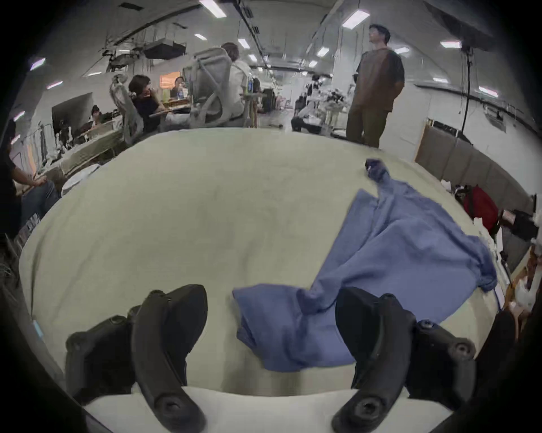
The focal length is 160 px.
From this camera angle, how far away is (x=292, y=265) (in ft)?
0.598

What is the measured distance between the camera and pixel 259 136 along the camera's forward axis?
0.696 meters

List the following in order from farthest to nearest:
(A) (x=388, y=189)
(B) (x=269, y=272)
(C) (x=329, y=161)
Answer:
(C) (x=329, y=161) > (A) (x=388, y=189) > (B) (x=269, y=272)

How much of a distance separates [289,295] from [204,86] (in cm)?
137.1

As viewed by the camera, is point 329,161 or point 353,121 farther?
point 353,121

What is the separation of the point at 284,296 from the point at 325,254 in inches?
3.47

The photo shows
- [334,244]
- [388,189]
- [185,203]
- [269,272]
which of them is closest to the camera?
[269,272]

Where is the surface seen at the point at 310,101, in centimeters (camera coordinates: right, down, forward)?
(85.4, -258.1, 290.8)

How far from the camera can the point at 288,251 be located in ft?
0.652

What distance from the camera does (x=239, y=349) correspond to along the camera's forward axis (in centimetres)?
10.9

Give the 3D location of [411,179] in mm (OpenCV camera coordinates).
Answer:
(610, -163, 515)

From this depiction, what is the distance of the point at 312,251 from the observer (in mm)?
201

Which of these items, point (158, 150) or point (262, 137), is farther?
point (262, 137)

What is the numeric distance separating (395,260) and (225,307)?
22.8 cm

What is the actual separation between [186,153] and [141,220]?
343 mm

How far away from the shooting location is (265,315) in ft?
0.403

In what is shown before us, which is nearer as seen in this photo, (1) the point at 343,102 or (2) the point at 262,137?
(2) the point at 262,137

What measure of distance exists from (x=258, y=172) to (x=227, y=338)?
1.091 ft

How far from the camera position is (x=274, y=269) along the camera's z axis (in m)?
0.177

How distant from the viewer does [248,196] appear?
28.9 cm

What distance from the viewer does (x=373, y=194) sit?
346 millimetres

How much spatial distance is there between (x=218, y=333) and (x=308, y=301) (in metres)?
0.091

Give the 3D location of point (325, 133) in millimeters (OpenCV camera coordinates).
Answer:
(1254, -1971, 3317)
